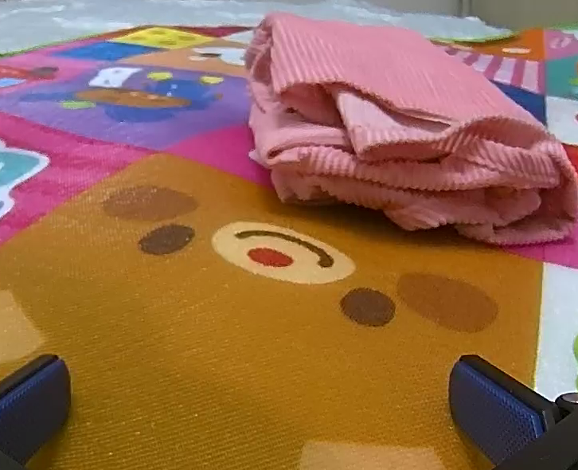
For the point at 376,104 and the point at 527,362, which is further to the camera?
the point at 376,104

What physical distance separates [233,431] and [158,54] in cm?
49.5

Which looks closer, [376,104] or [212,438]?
[212,438]

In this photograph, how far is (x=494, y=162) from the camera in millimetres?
231

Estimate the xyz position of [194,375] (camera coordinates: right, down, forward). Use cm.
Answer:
(-2.4, 3.7, 15.2)

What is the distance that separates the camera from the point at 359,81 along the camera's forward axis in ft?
0.834

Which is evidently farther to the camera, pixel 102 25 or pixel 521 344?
pixel 102 25

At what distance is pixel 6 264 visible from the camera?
192 millimetres

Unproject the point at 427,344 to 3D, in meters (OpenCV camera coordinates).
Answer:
(0.042, 0.033, 0.175)

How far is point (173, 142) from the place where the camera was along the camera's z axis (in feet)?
1.027

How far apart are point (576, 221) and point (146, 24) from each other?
2.153 feet

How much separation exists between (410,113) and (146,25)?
62.4 centimetres

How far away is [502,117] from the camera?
0.774 ft

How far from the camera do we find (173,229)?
223 mm

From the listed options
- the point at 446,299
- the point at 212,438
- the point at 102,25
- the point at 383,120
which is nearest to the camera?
the point at 212,438

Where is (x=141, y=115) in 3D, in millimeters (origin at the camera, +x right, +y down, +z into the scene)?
(-90, -73, 354)

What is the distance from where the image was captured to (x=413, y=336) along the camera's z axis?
17.8 cm

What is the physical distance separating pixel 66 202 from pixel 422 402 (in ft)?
0.546

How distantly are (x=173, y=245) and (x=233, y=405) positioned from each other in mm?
82

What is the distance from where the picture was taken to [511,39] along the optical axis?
2.675 ft

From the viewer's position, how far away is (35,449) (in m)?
0.111

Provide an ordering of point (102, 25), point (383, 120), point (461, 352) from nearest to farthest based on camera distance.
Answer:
1. point (461, 352)
2. point (383, 120)
3. point (102, 25)

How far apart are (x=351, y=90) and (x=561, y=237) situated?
117mm
